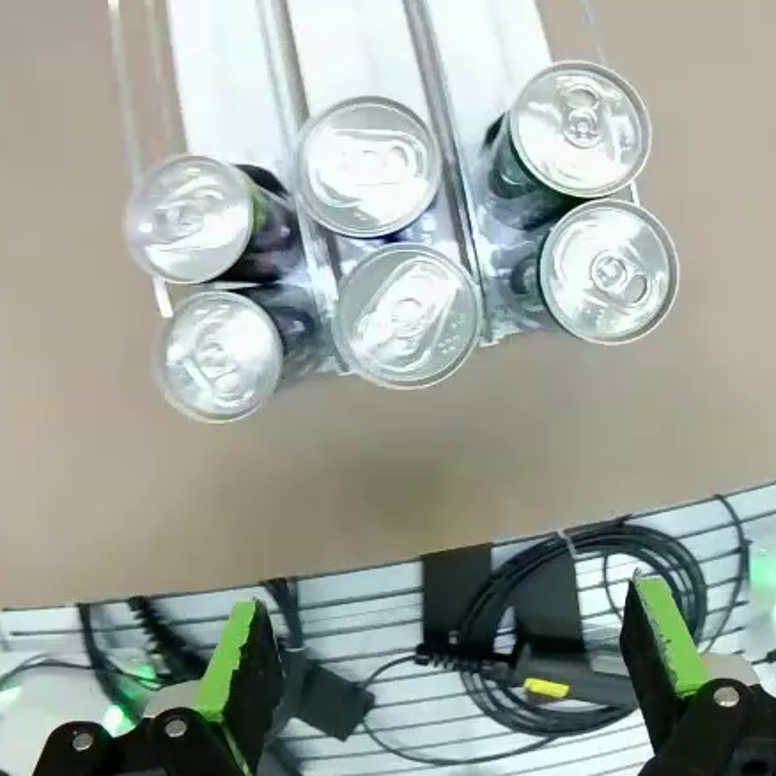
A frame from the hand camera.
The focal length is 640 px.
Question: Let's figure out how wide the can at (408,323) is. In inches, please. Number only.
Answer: 2.0

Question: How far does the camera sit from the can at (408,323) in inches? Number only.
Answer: 8.6

